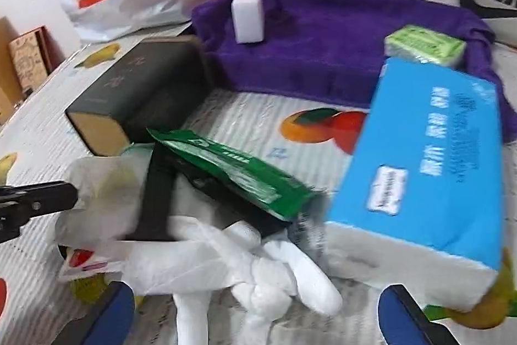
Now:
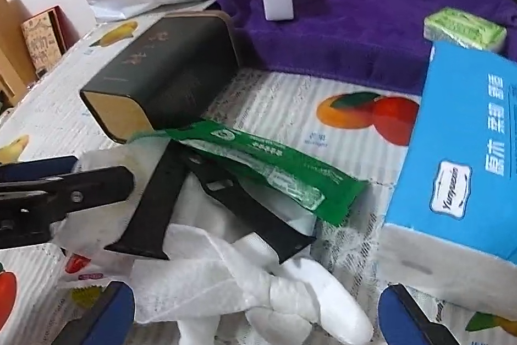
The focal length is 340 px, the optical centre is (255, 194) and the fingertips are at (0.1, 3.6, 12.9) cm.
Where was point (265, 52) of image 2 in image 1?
[234, 74]
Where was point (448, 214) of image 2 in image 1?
[383, 211]
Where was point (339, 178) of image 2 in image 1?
[296, 185]
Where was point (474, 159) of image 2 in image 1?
[411, 163]
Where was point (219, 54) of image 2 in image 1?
[193, 76]
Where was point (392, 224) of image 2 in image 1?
[333, 222]
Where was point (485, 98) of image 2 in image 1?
[428, 108]
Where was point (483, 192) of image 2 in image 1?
[417, 192]
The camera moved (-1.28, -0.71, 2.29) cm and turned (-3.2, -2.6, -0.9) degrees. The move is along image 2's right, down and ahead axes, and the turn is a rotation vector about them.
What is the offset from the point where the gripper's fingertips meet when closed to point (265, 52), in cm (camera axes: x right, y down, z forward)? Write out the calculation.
Match in image 1: (234, 74)
Lens distortion: too large to triangulate
Depth ≈ 27.7 cm
Right of the camera ≈ 0.9 cm
Down from the camera ≈ -12.4 cm
From the fingertips = (right, down, depth) - fingertips = (0.9, -12.4, 27.7) - (0.1, 3.6, 12.9) = (0.8, -16.0, 14.8) cm
Between the fingers? no
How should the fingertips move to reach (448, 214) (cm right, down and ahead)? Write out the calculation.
Match in image 1: (383, 211)
Lens distortion: too large to triangulate
Depth ≈ 12.0 cm
Right of the camera ≈ 7.7 cm
Down from the camera ≈ 0.8 cm
From the fingertips = (right, down, depth) - fingertips = (7.7, 0.8, 12.0) - (0.1, 3.6, 12.9) = (7.6, -2.8, -0.9) cm
Between the fingers? no
